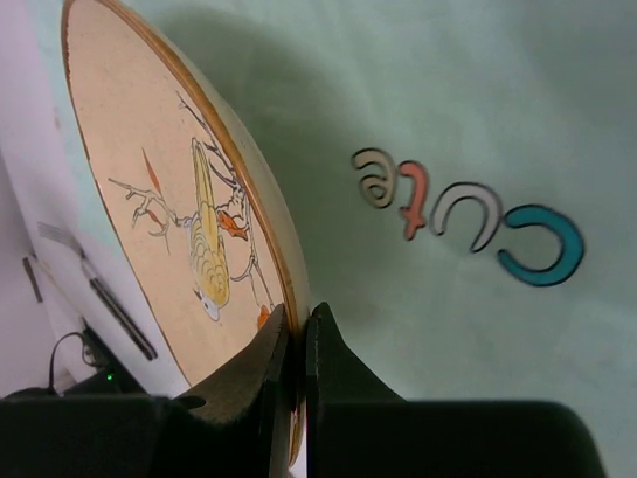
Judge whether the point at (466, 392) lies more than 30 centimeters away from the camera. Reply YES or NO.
NO
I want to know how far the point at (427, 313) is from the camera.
roughly 17.9 centimeters
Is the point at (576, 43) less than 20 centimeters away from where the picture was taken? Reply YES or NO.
YES
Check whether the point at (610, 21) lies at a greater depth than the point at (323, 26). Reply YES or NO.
NO
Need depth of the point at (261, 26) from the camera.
roughly 18.6 centimeters
